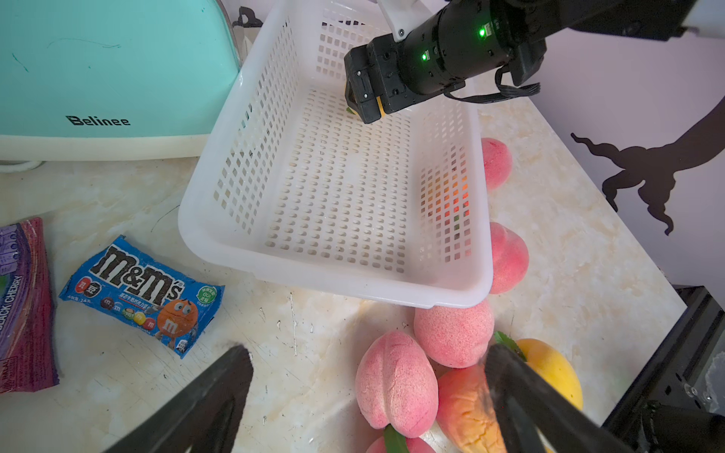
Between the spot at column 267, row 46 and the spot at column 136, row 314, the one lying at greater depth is the spot at column 267, row 46.
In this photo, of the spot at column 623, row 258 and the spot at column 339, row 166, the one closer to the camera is the spot at column 339, row 166.
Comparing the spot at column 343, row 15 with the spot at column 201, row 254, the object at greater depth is the spot at column 343, row 15.
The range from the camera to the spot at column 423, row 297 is 20.5 centimetres.
